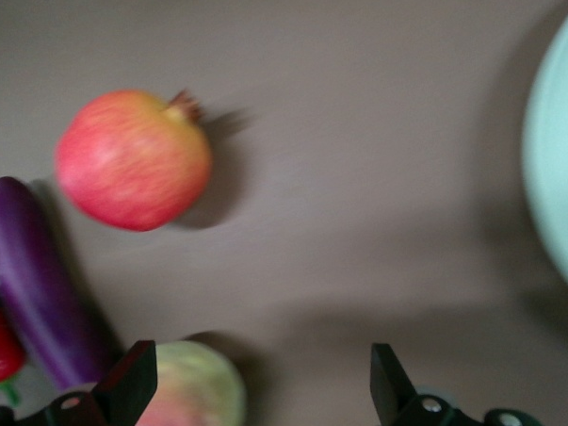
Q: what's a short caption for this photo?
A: produce on a grey surface
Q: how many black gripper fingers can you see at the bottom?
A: there are two black gripper fingers.
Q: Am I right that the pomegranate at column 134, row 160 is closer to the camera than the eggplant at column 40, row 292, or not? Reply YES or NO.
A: YES
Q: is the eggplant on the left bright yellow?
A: no, it's purple
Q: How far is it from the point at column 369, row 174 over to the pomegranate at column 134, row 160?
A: 13.3 cm
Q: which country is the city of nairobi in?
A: kenya
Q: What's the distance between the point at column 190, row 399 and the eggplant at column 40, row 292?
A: 12.2 cm
